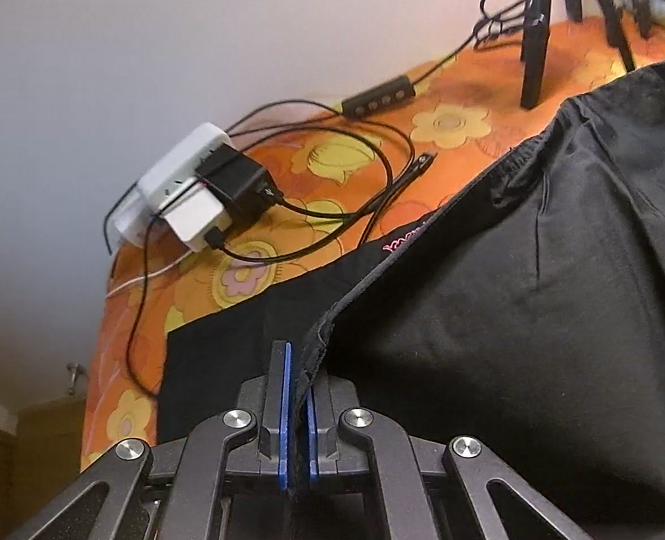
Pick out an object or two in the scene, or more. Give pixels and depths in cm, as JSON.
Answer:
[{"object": "plain pale wall", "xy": [78, 55], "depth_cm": 21.7}, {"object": "white power strip", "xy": [179, 185], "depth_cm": 26.7}]

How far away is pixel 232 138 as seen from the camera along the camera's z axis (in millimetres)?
339

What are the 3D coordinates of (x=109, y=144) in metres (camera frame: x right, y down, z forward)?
(-0.239, -0.137, 0.302)

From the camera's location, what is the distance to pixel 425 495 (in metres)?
0.055

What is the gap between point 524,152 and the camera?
0.171m

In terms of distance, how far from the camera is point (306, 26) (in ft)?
0.878

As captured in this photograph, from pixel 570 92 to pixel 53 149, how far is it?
0.517 meters

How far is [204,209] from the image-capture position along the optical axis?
0.843 ft

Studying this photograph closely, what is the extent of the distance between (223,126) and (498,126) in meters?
0.264

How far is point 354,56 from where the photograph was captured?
299 millimetres

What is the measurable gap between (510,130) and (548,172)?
55 millimetres

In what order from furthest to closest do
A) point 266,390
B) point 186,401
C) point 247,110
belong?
point 247,110 > point 186,401 > point 266,390

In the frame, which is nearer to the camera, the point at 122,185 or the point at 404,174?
the point at 404,174

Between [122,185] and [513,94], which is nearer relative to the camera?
[513,94]

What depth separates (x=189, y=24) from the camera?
23.8cm

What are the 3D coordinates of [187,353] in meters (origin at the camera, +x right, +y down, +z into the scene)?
(-0.101, 0.059, 0.223)

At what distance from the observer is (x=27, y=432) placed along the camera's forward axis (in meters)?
0.781

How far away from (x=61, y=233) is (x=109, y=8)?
1.006 ft
